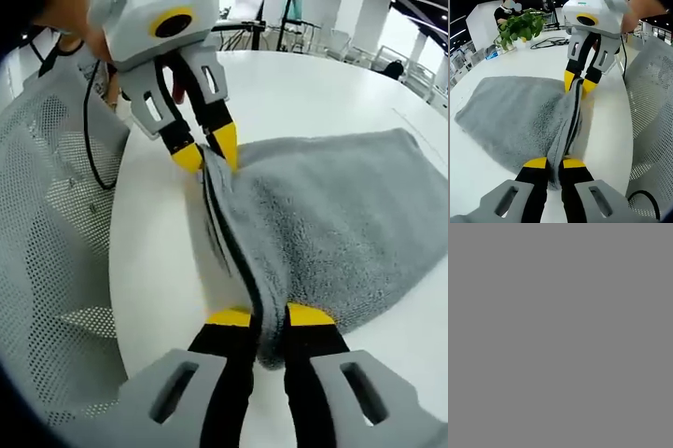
Prompt: What distance separates point (217, 196) from the camera?
Response: 0.139 m

Prompt: distance camera the towel at (346, 224)
Response: 0.135 m

Prompt: Is the distance from the camera to point (353, 137) smaller than the distance from the camera to point (126, 126)? (Y/N)
Response: Y

Prompt: Point (380, 169) closer than point (271, 102)? (Y/N)
Response: Y

Prompt: What's the 3D distance the towel at (346, 224) to point (126, 126)?
Response: 0.316 m

Prompt: How far away does point (139, 331) sit from the point where this was shot?
Response: 0.120 m

Prompt: Find the depth of point (148, 172).
Response: 0.195 m

